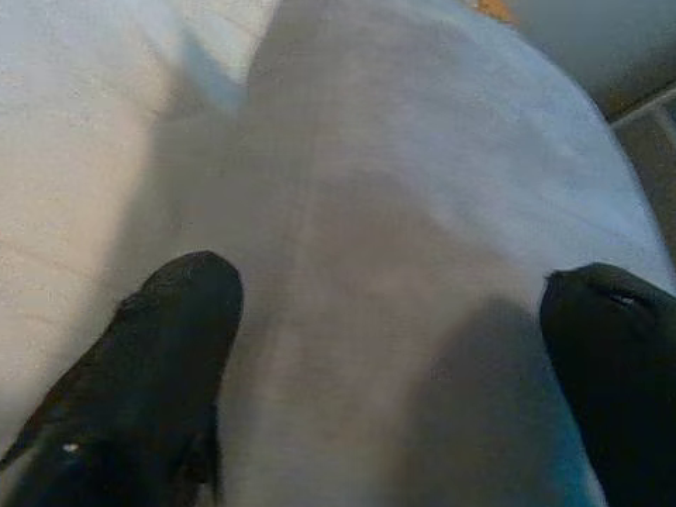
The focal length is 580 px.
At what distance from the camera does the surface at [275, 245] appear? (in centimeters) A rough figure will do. 11cm
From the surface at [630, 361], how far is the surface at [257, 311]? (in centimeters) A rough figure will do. 6cm
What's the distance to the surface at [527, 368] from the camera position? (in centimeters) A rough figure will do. 10cm
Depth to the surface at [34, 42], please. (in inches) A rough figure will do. 10in
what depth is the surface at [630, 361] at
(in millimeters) 77mm
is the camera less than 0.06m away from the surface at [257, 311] no
